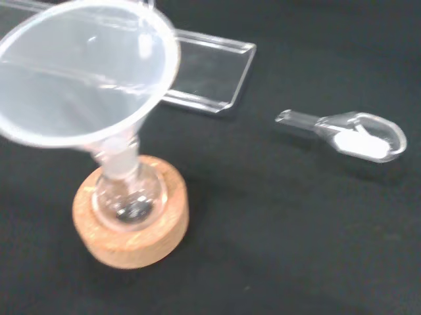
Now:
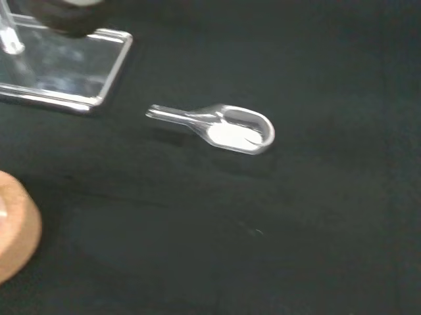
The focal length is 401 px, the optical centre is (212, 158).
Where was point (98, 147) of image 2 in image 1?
[232, 147]
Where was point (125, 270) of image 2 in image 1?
[268, 258]
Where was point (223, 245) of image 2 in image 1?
[359, 244]
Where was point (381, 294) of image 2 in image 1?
out of view
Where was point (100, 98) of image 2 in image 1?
[232, 102]
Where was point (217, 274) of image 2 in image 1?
[356, 271]
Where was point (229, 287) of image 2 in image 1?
[368, 284]
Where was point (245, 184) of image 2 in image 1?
[374, 189]
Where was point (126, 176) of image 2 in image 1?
[260, 174]
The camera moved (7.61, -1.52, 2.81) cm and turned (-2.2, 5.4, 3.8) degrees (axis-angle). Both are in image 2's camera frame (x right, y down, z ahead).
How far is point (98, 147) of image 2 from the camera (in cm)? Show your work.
In image 1: (232, 147)
Lens distortion: small
With the camera's turn undone = (232, 147) rotated by (2.2, -5.4, -3.8) degrees = (193, 132)
Shift in x = 193 − 98 = 95 px
Pixels from centre = 193 − 212 = -19 px
Depth = (focal length × move right − pixels from centre × move ahead) ÷ shift = (401 × 7.61 − (-19) × 2.81) ÷ 95 = (3051.61 − (-53.39)) ÷ 95 = 3105 ÷ 95 = 32.7 cm
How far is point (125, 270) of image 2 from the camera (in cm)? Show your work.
In image 1: (268, 258)
Lens distortion: small
With the camera's turn undone = (268, 258) rotated by (2.2, -5.4, -3.8) degrees = (235, 238)
Shift in x = 235 − 125 = 110 px
Pixels from centre = 235 − 212 = 23 px
Depth = (focal length × move right − pixels from centre × move ahead) ÷ shift = (401 × 7.61 − 23 × 2.81) ÷ 110 = (3051.61 − 64.63) ÷ 110 = 2986.98 ÷ 110 = 27.2 cm
